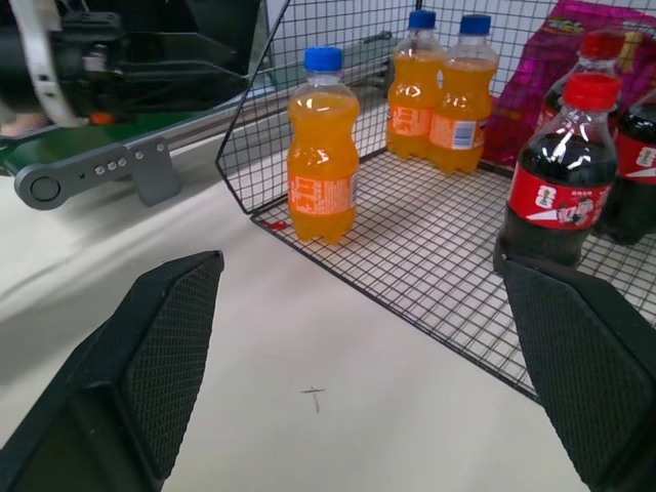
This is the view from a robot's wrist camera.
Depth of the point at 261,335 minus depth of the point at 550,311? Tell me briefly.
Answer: From the camera, the point at 261,335 is more distant than the point at 550,311 by 0.211m.
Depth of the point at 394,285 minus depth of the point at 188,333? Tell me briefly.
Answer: From the camera, the point at 394,285 is more distant than the point at 188,333 by 0.249m.
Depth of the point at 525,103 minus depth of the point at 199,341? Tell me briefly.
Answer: From the camera, the point at 525,103 is more distant than the point at 199,341 by 0.365m.
